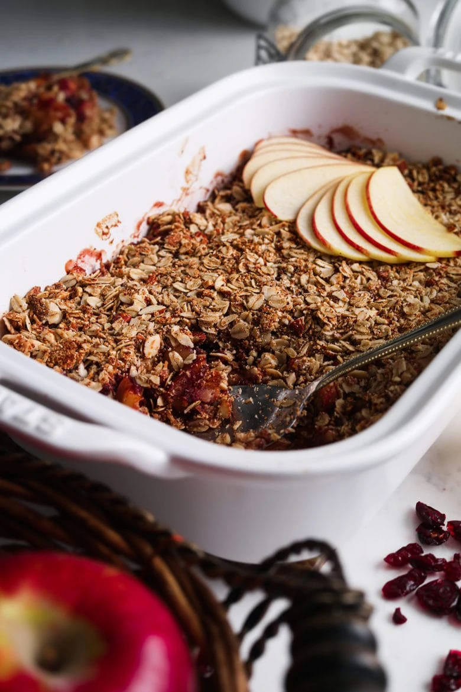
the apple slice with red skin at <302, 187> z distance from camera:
62.1 cm
